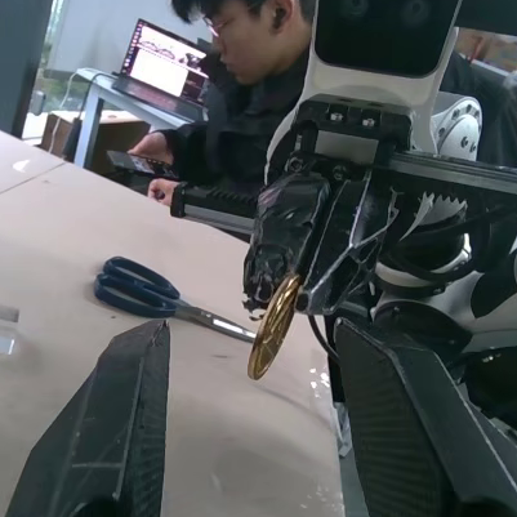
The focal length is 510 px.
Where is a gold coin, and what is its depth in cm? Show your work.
Position in the image: (279, 315)
Opposite edges: (252, 379), (296, 275)
Apparent span = √((296 - 252)² + (379 - 275)²) = 113 px
Physical span ≈ 2.9 cm
Depth = focal length · physical span / apparent span = 510 · 2.9 / 113 = 13.1 cm
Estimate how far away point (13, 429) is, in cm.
28.4
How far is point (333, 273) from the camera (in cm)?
13.5
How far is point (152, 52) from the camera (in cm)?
141.5
